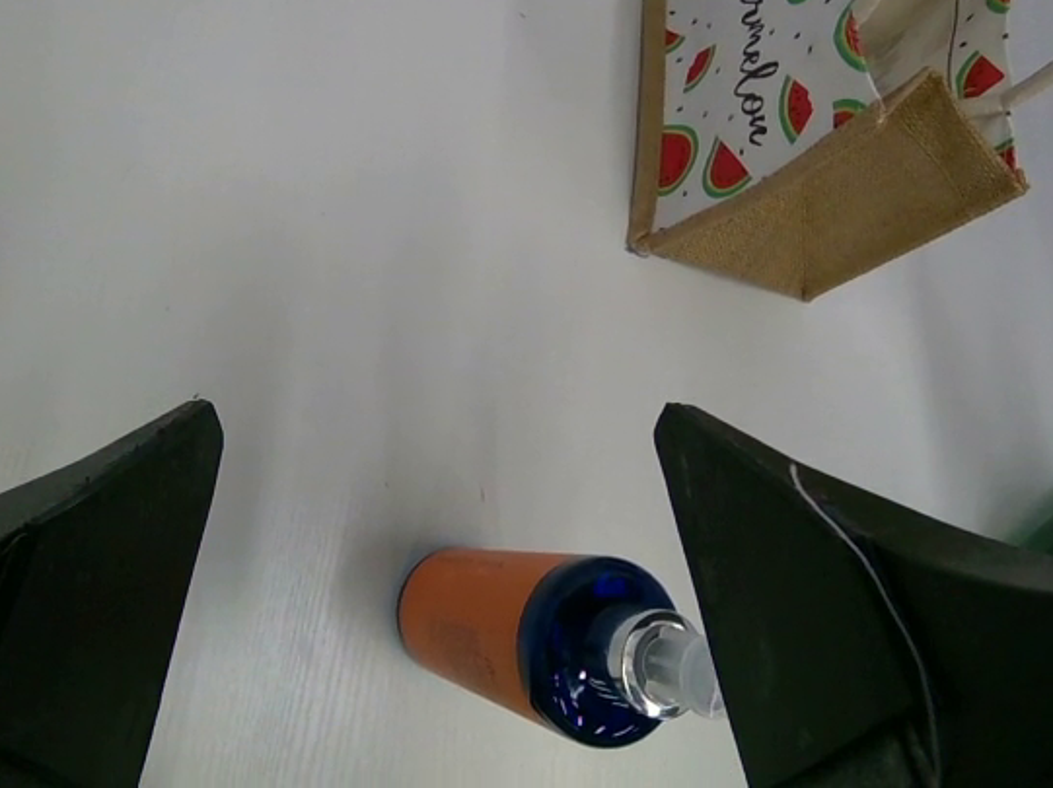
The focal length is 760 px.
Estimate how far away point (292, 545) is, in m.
0.328
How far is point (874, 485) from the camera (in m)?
0.464
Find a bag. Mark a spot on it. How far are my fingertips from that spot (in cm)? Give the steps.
Where the fingertips would meet: at (442, 426), depth ≈ 14.9 cm
Bag: at (802, 160), depth ≈ 33.9 cm
Forward = object depth - fingertip depth = 33.9 - 14.9 = 19.0 cm
Right of the fingertips ≈ 15.9 cm
Down from the fingertips ≈ -9.5 cm
Straight-line distance = √(forward² + right² + down²) = √(19.0² + 15.9² + (-9.5)²) = 26.5 cm
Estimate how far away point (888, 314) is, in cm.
50.7
